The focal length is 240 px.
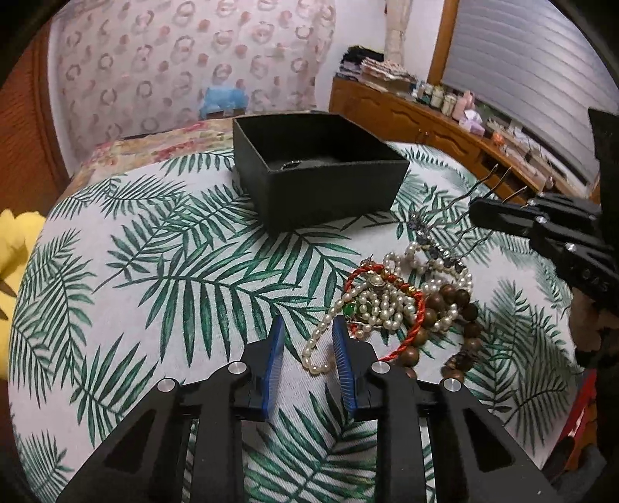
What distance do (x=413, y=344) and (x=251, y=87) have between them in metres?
2.117

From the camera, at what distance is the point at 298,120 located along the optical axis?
23.2 centimetres

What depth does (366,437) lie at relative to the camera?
0.100m

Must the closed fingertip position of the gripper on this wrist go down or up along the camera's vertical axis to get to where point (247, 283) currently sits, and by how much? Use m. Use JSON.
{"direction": "up", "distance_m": 0.022}

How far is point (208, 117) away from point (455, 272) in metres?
1.911

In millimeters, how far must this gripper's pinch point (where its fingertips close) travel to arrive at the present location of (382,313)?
46

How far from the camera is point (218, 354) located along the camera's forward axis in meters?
0.120

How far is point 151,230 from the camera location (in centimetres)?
17.0

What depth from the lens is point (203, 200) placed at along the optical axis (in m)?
0.201

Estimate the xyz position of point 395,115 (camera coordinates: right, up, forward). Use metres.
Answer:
(0.584, 0.996, 1.306)

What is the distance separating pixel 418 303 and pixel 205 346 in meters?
0.132

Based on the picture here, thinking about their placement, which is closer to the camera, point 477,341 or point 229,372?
point 229,372

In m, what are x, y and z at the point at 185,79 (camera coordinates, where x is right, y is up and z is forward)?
(-0.951, 1.411, 1.231)

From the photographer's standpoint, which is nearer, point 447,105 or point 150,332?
point 150,332

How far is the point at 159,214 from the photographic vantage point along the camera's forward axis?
183 mm

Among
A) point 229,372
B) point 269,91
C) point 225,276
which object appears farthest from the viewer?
point 269,91

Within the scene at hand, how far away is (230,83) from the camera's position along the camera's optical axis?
1.432 metres

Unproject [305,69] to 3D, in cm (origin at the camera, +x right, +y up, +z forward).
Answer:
(-3.6, 165.3, 153.6)

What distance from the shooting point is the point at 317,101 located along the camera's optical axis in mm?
1838

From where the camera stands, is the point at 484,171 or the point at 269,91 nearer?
the point at 484,171

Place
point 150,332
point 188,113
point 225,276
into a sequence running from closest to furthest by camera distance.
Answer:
point 150,332 → point 225,276 → point 188,113

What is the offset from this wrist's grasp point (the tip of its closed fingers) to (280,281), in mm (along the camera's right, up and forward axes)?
(-19, 23, 26)

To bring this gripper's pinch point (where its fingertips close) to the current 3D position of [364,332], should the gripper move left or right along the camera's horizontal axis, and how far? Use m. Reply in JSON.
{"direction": "right", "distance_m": 0.035}

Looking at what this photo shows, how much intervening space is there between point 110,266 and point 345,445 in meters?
0.205

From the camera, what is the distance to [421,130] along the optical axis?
118.4 centimetres

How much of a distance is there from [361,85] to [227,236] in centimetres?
196.2

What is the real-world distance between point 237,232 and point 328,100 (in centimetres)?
228.9
